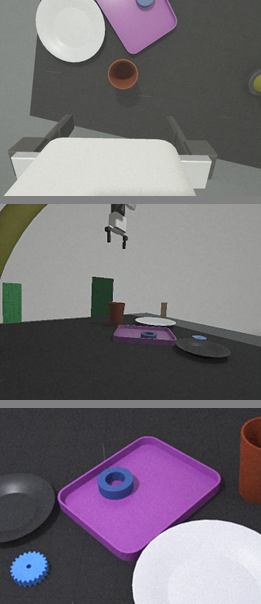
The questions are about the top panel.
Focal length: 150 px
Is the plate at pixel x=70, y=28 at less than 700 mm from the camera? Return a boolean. true
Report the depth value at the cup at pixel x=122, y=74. about 506 mm
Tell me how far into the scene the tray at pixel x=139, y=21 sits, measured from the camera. about 462 mm
